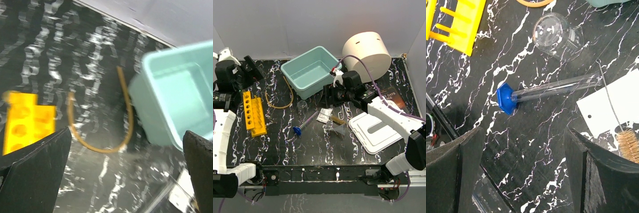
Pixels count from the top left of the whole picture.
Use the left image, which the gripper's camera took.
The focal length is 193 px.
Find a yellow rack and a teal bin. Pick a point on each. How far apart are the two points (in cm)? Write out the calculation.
Yellow rack: pixel (26, 120), depth ≈ 32.4 cm
Teal bin: pixel (152, 115), depth ≈ 43.1 cm
Difference across the image ≈ 22.8 cm
Depth difference = 43.1 - 32.4 = 10.7 cm
Distance = √(difference across the image² + depth difference²) = √(22.8² + 10.7²) = 25.2 cm
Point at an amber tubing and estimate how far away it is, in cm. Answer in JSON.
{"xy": [103, 151], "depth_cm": 45.1}
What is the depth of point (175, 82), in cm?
59.0
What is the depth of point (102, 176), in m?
0.439
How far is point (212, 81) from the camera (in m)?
0.574
